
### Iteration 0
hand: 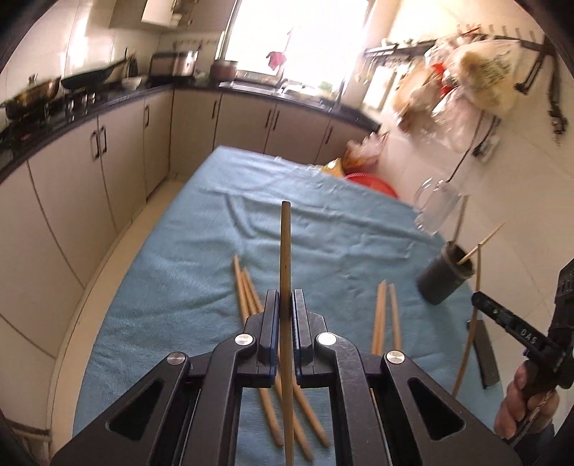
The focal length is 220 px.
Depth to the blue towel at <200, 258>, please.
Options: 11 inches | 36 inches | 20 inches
11 inches
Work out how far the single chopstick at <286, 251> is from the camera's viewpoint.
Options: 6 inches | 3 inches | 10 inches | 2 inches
6 inches
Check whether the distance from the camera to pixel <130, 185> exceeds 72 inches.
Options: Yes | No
No

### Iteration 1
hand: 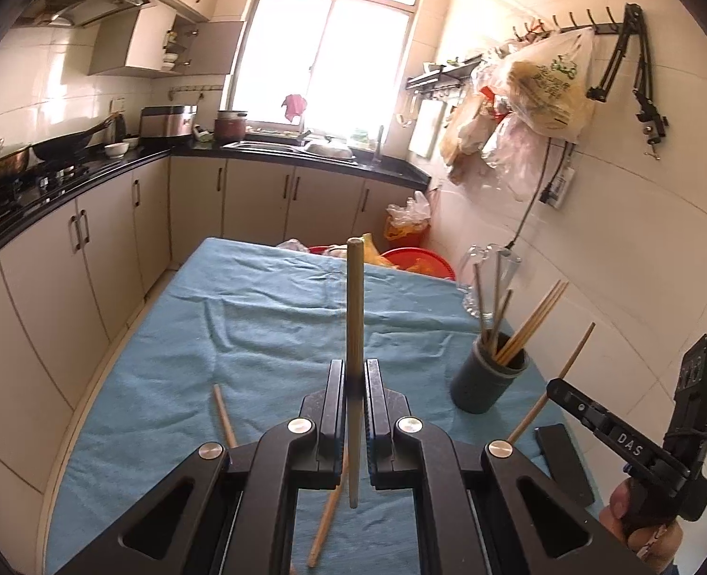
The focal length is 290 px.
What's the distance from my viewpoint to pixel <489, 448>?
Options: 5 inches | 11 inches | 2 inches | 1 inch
2 inches
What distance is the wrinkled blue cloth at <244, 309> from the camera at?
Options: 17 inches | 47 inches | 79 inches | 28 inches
17 inches
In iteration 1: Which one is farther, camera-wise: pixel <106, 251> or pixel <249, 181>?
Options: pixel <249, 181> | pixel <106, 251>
pixel <249, 181>
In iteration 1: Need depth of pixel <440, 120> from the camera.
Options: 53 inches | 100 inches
53 inches
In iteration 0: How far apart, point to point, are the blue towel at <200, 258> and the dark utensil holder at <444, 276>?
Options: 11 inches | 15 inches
15 inches
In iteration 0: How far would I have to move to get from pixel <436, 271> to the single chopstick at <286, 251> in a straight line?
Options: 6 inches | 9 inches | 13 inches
13 inches
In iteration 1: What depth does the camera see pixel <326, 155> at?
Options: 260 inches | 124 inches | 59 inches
59 inches
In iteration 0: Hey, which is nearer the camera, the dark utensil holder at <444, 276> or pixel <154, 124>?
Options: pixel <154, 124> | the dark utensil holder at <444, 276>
the dark utensil holder at <444, 276>
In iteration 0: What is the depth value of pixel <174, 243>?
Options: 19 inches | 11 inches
11 inches
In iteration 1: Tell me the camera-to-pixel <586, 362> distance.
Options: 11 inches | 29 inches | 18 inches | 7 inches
18 inches
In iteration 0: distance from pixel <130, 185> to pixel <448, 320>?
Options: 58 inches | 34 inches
58 inches
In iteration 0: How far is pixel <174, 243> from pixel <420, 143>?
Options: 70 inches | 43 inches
43 inches
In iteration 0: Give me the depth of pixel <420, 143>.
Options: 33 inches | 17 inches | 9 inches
33 inches
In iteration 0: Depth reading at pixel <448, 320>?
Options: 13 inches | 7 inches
13 inches
